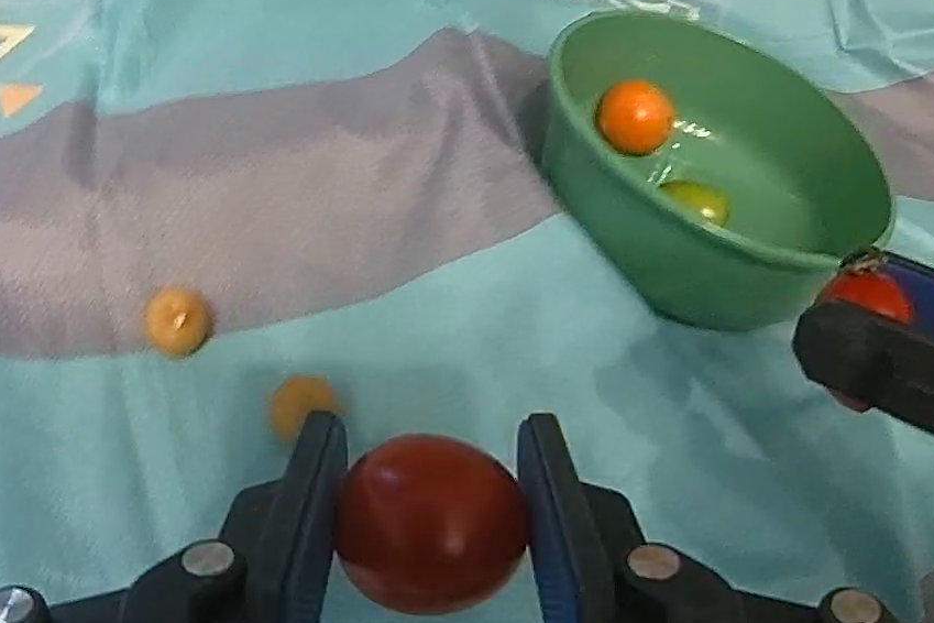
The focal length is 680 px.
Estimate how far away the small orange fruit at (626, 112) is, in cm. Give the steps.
True span: about 4.5 cm
Endpoints: (601, 100), (668, 134)
Apparent span = sqrt((668 - 601)^2 + (134 - 100)^2) = 75 px
Distance from the camera = focal length * true span / apparent span = 680 * 4.5 / 75 = 40.8 cm
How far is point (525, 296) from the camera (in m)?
0.29
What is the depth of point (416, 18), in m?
0.46
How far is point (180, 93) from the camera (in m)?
0.36
